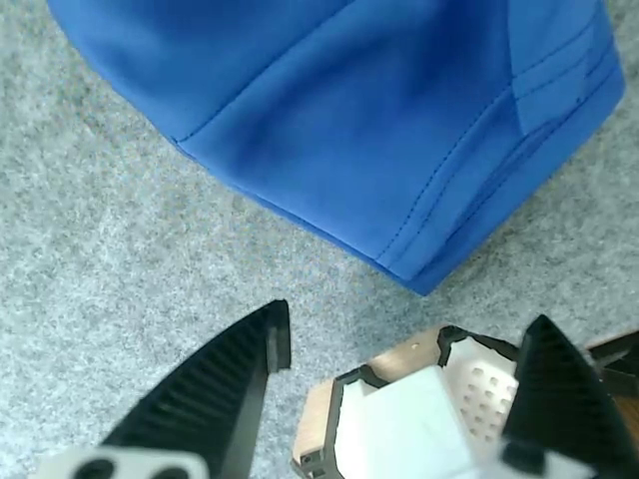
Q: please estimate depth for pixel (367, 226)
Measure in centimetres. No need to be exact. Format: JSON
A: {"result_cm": 16}
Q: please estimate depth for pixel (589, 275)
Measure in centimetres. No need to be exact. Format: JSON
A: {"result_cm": 20}
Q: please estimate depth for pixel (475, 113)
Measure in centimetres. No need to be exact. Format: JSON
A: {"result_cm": 15}
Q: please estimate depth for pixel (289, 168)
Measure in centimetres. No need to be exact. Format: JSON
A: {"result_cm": 15}
